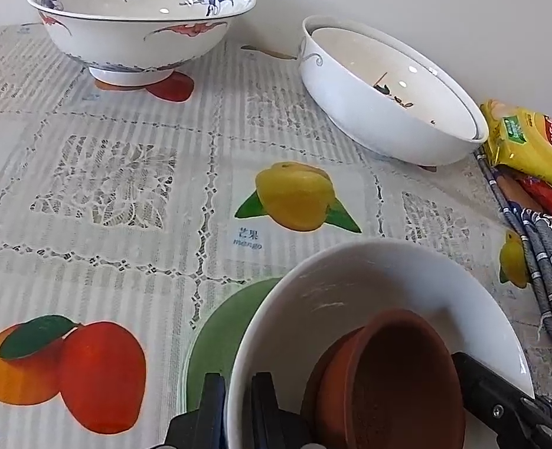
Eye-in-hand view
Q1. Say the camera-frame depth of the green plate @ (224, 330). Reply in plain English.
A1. The green plate @ (224, 330) sits about 5.0 inches away.

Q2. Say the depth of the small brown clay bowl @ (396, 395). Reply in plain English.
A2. The small brown clay bowl @ (396, 395) sits about 4.8 inches away.

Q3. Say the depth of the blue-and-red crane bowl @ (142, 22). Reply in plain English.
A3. The blue-and-red crane bowl @ (142, 22) sits about 7.4 inches away.

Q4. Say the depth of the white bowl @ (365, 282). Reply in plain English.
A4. The white bowl @ (365, 282) sits about 5.2 inches away.

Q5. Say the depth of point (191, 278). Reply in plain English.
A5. Point (191, 278) sits about 7.2 inches away.

